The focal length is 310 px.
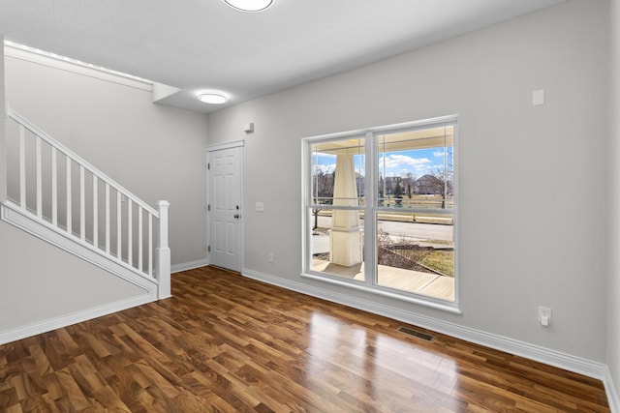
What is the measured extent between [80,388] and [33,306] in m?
1.36

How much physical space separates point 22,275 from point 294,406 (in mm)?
2790

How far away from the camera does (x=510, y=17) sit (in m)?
2.48

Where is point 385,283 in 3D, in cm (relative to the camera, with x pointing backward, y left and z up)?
(-342, -83, -86)

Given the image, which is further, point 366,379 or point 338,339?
point 338,339

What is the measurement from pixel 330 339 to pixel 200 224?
359cm

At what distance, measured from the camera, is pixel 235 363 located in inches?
94.0

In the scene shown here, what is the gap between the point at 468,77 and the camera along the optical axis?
2711 mm

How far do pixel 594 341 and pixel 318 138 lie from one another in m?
3.15

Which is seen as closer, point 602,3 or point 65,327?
point 602,3

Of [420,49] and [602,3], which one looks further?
[420,49]

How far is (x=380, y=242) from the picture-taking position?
3482 millimetres

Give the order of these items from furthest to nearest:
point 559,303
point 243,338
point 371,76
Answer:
point 371,76 → point 243,338 → point 559,303

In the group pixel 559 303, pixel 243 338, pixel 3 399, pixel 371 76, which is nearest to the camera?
pixel 3 399

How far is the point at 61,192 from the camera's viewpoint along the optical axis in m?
4.05

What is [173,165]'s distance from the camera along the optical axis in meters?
5.11

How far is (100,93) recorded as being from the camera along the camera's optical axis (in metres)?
4.32

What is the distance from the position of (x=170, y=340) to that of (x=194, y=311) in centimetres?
67

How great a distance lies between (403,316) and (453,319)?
1.61 feet

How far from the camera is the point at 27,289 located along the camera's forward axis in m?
2.87

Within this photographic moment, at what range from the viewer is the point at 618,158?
1786 millimetres

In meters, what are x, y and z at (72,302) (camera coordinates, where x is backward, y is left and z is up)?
(-3.12, 2.41, -0.97)

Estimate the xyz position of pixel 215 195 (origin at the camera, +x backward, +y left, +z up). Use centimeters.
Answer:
(-543, 166, 19)
